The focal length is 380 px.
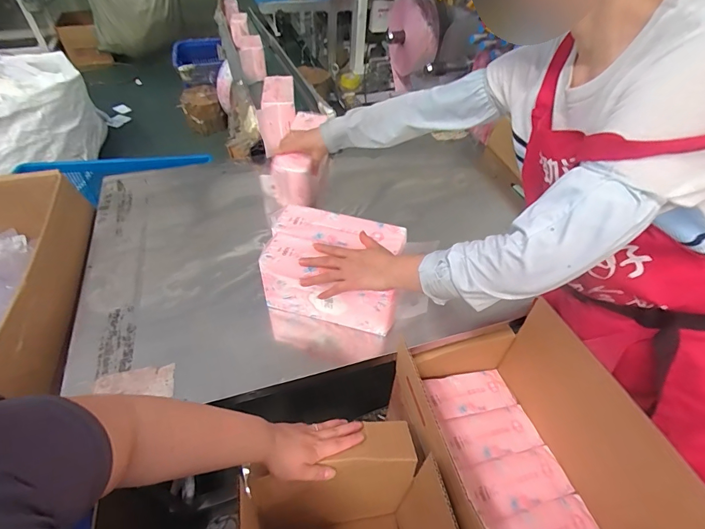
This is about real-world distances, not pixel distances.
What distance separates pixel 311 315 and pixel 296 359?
170mm

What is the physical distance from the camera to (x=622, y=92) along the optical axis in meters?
0.403

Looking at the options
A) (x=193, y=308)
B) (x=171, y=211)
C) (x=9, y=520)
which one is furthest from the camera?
(x=171, y=211)

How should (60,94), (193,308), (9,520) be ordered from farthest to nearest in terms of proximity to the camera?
(60,94) → (193,308) → (9,520)

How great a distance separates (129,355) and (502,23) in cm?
88.0

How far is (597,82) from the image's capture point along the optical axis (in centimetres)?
47.5

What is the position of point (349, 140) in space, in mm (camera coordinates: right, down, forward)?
(-7, -295, 893)

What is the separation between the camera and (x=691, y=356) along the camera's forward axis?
1.699 ft

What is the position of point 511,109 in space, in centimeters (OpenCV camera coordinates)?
(27.3, -26.8, 65.5)

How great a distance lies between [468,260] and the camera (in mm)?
493

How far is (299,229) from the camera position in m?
0.756

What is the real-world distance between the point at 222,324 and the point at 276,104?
0.585 meters

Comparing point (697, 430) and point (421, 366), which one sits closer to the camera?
point (697, 430)

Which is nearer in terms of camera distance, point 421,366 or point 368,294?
point 368,294

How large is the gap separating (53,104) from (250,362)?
2.132 metres

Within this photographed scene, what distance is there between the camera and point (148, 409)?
1.415 feet

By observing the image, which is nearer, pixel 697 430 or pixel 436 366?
pixel 697 430

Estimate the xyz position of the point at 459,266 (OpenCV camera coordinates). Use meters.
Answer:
(0.140, 0.002, 0.500)

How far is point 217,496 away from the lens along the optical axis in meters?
1.205

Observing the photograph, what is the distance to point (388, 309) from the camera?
681 millimetres

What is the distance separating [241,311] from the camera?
0.873 meters

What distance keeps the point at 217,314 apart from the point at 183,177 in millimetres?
458

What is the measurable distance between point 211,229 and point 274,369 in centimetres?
38.3
